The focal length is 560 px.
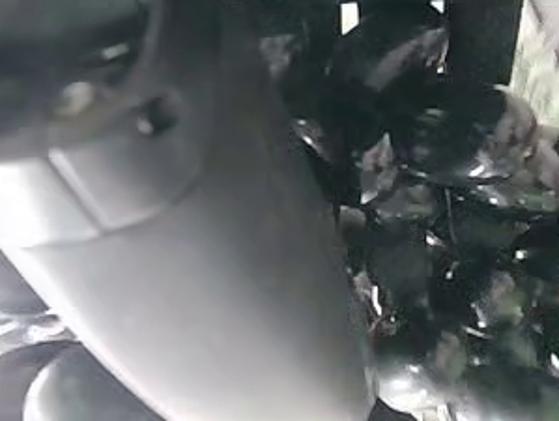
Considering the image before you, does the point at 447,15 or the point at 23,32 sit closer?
the point at 23,32

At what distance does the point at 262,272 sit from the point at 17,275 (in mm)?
55

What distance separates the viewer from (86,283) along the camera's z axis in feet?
0.244

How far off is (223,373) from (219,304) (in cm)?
1.5

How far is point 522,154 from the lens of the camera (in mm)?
106

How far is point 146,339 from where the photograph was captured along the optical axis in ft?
0.265

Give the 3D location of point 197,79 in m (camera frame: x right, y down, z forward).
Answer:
(-0.009, -0.015, 0.062)

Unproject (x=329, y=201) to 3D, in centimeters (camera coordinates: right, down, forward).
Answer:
(1.0, -0.2, 11.2)

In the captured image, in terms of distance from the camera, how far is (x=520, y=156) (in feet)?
0.346

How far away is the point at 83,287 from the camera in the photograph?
75 millimetres

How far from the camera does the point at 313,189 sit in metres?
0.083

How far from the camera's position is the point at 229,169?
6.8 cm

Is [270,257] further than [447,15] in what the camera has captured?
No

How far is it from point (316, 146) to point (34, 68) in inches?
2.28

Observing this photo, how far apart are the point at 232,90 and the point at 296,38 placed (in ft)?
0.164

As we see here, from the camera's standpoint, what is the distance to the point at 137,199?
6.4cm

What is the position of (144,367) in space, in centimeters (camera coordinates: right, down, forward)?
(-2.0, 2.3, 8.5)

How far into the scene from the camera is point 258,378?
0.290 ft

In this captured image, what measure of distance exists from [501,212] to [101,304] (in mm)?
82

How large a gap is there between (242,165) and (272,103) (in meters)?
0.011
